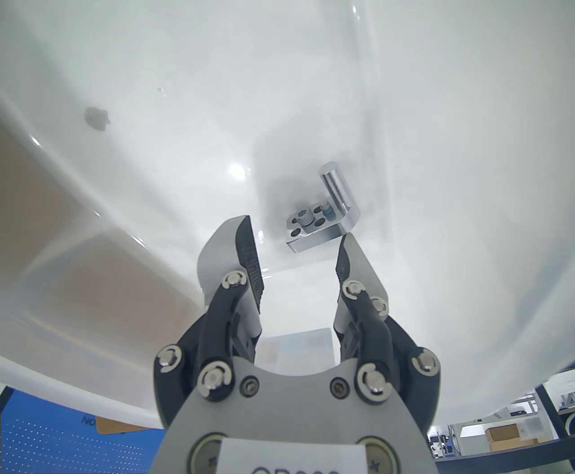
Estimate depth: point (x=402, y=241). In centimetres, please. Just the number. 14.7
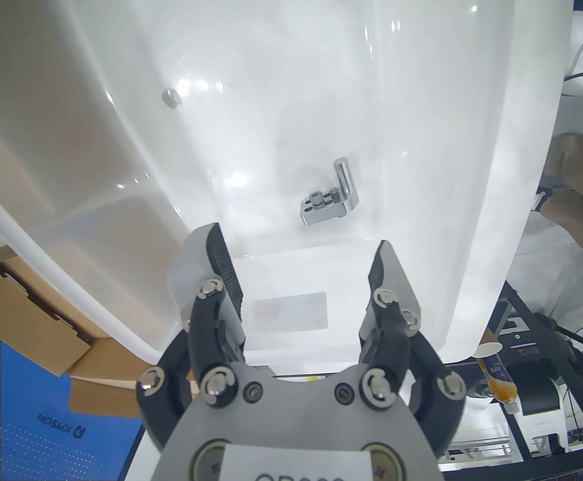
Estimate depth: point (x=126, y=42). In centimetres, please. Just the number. 11.6
